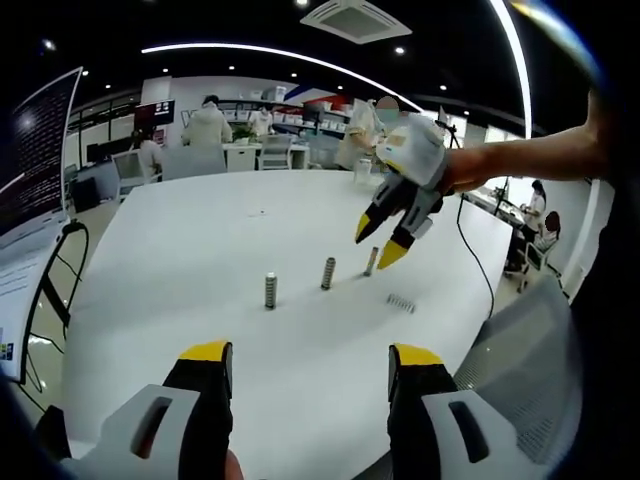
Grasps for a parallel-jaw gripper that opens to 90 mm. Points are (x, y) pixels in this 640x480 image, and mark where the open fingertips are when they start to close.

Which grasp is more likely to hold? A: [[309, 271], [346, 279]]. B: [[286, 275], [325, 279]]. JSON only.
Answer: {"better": "A", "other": "finger_hits_object"}

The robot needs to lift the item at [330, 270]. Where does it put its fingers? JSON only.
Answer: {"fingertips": [[309, 273], [346, 276]]}

